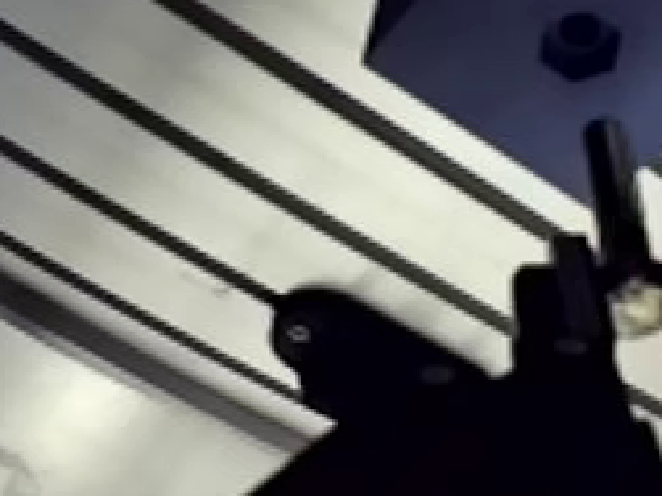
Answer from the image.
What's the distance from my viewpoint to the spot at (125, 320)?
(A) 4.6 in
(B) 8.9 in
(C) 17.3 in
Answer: C
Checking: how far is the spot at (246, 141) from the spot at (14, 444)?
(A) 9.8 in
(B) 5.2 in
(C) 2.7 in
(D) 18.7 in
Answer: A
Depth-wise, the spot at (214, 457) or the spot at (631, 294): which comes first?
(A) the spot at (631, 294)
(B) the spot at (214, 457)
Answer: A
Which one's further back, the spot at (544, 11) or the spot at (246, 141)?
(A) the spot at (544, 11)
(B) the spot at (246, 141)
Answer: B
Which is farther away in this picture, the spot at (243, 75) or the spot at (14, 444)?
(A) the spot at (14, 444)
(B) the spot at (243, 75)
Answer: A
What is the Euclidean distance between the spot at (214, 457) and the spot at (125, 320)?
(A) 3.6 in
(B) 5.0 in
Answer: A
